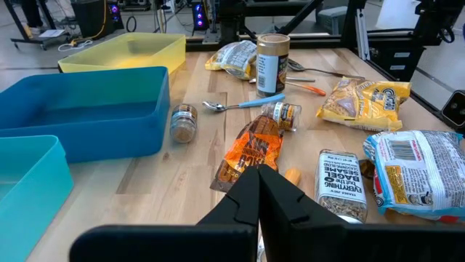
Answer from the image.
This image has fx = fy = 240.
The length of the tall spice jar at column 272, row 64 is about 112 millimetres.
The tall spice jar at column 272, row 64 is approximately 56 millimetres in width.
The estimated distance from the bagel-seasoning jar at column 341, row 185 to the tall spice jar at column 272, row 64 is 264 millimetres.
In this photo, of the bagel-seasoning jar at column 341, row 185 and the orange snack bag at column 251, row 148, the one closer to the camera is the bagel-seasoning jar.
